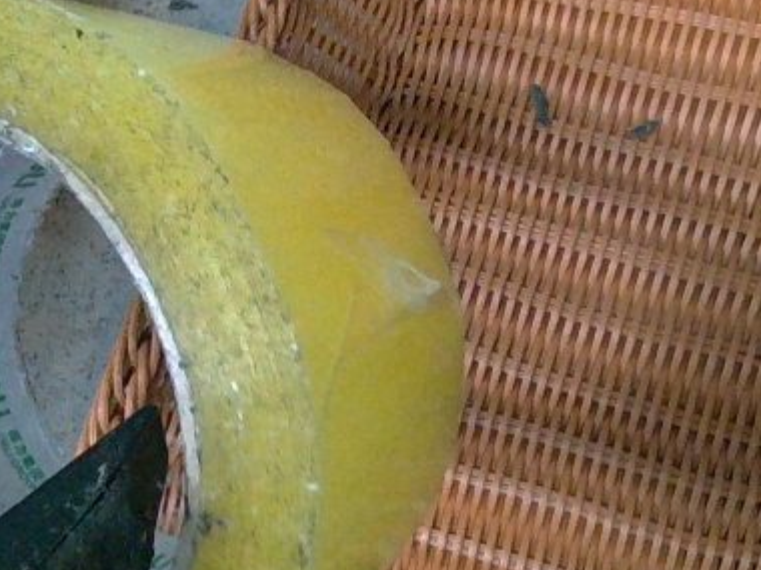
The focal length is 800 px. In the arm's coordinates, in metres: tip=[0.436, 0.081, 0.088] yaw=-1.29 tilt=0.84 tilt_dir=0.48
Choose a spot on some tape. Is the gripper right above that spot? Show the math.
Tape: at (273, 279)
Where the gripper would land: (544, 467)
Gap right in the picture ≈ -0.017 m
Gap up in the picture ≈ 0.012 m
Picture right, in the arm's axes = (cos(yaw), sin(yaw)) = (cos(-1.29), sin(-1.29)) = (0.277, -0.961)
Picture up, in the arm's axes = (-sin(yaw), cos(yaw)) = (0.961, 0.277)
Move = gap right · picture right + gap up · picture up = -0.017 · (0.277, -0.961) + 0.012 · (0.961, 0.277) = (0.007, 0.020) m
Target = tip + move = (0.436, 0.081) + (0.007, 0.020) = (0.443, 0.101) m
Distance to move = √(0.007² + 0.020²) = 0.021 m
Lined up (within 0.02 m)? 0.021 ≥ 0.02, so no
